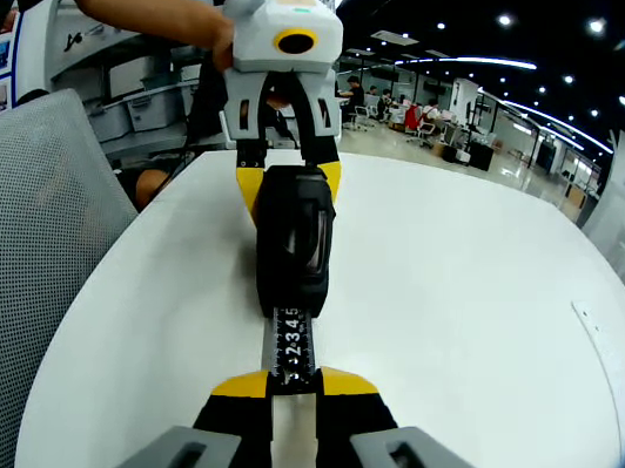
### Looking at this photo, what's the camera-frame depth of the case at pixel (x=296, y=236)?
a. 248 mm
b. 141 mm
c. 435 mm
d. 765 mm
b.

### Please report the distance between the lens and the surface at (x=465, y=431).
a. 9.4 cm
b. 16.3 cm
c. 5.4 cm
a.

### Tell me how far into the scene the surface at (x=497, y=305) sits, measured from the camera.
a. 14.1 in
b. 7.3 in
b.

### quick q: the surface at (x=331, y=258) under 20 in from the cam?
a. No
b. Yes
b.

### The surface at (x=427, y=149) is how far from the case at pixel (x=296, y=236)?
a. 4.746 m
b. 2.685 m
a.

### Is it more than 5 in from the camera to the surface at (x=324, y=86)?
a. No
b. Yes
b.

